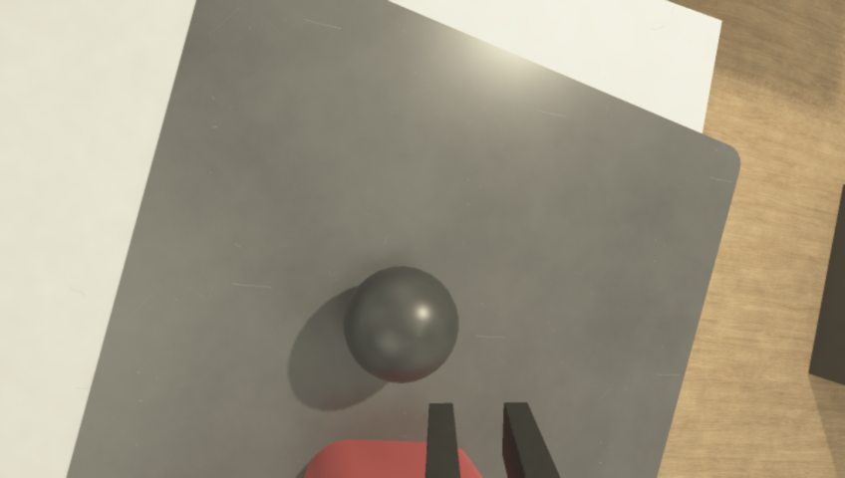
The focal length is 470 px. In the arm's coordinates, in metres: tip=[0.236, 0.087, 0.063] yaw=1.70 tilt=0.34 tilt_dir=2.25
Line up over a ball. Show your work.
Ball: pixel (401, 325)
Spot straight below the gripper: (413, 353)
Gap right in the picture ≈ -0.006 m
Gap up in the picture ≈ 0.016 m
Picture right, in the arm's axes = (cos(yaw), sin(yaw)) = (cos(1.70), sin(1.70)) = (-0.129, 0.992)
Picture up, in the arm's axes = (-sin(yaw), cos(yaw)) = (-0.992, -0.129)
Move = gap right × picture right + gap up × picture up = -0.006 × (-0.129, 0.992) + 0.016 × (-0.992, -0.129) = (-0.015, -0.008) m
Target = tip + move = (0.236, 0.087) + (-0.015, -0.008) = (0.221, 0.079) m
Length of the move = √((-0.015)² + (-0.008)²) = 0.017 m
Lined up already (within 0.02 m)? 0.017 < 0.02, so yes
